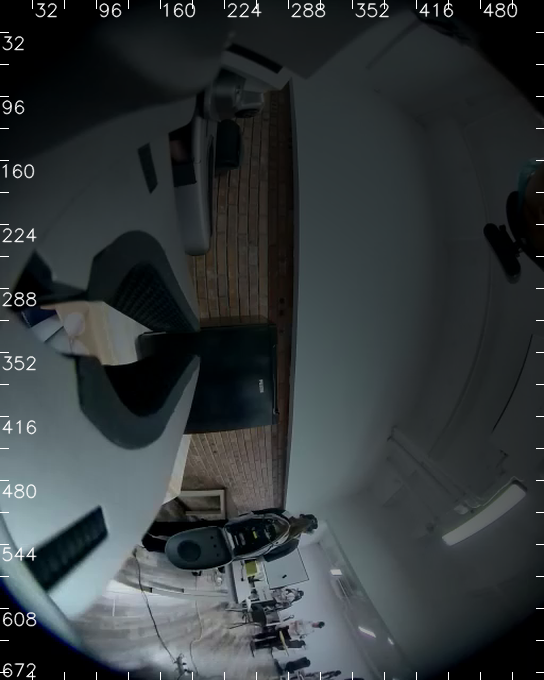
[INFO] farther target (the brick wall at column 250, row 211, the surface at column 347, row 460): the surface at column 347, row 460
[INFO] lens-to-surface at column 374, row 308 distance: 1.007 metres
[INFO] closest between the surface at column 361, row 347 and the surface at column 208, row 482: the surface at column 361, row 347
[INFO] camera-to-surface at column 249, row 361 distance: 0.529 metres
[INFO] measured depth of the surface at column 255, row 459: 1.320 metres
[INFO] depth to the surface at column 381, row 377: 1.233 metres
